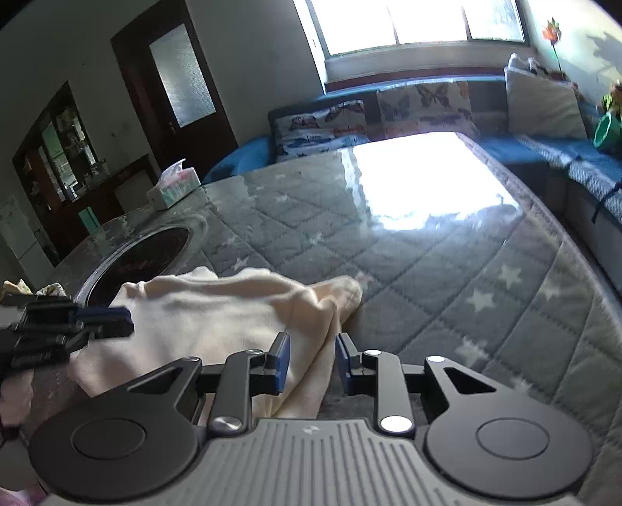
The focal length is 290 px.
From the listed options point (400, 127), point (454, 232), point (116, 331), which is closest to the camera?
point (116, 331)

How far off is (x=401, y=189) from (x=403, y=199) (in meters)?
0.031

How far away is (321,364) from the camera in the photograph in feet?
0.505

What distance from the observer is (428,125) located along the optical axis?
1.483 meters

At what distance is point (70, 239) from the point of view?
9.851 ft

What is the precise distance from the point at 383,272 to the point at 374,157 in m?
0.317

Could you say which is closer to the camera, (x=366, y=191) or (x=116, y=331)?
(x=116, y=331)

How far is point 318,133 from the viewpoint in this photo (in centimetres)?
165.7

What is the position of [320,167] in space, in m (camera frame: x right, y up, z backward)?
(0.020, 0.187, -0.514)

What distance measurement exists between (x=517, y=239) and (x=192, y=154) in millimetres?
2653

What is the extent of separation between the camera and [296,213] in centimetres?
38.3

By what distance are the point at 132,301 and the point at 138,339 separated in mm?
87

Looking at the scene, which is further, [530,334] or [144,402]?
[530,334]

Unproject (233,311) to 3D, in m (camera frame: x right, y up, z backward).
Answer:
(-0.058, -0.032, -0.215)

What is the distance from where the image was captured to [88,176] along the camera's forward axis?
2.028 meters

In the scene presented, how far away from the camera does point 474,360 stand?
15.3 cm

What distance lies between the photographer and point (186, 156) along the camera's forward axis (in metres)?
2.351

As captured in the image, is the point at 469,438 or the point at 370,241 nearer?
the point at 469,438

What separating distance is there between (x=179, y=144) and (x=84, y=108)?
1.226m

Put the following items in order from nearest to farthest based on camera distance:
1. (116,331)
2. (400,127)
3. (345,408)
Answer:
(345,408)
(116,331)
(400,127)

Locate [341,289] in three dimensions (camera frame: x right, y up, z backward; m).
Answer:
(0.022, -0.014, -0.205)

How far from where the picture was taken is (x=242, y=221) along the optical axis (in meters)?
0.416

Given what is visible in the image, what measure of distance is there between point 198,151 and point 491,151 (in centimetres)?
226.6
